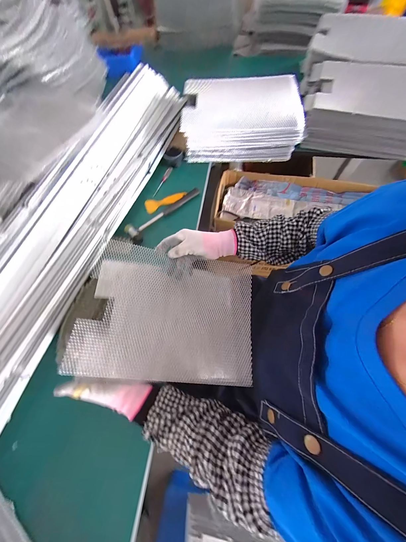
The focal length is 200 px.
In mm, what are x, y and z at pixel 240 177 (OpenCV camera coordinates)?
(152, -382, 828)

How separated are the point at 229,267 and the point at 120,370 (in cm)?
29.6

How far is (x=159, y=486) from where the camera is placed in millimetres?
928

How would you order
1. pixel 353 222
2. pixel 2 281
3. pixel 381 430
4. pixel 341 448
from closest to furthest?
pixel 381 430 < pixel 341 448 < pixel 353 222 < pixel 2 281

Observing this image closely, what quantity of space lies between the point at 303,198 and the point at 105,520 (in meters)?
1.087

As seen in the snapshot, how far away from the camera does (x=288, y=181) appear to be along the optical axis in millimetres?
777

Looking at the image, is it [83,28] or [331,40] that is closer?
[331,40]

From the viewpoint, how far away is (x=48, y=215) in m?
0.523

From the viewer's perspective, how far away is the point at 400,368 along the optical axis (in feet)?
0.540

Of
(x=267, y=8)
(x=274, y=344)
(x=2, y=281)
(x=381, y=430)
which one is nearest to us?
(x=381, y=430)

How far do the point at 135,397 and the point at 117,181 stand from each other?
0.531 metres

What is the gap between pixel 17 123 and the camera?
520mm

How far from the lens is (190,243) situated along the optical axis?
429 millimetres

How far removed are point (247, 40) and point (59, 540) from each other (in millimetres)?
1514

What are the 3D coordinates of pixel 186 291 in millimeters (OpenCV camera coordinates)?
(-38, 47, 464)

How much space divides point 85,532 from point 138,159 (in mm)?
872

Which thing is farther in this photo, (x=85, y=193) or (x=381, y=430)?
(x=85, y=193)

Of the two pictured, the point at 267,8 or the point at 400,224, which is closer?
the point at 400,224

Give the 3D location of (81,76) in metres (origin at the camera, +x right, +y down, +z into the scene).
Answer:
(-0.483, -0.770, 0.806)

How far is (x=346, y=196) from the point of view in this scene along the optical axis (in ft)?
2.473

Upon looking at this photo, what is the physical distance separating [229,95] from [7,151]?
2.141 ft

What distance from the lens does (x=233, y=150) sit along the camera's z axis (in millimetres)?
622

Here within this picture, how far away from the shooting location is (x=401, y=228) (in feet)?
0.675
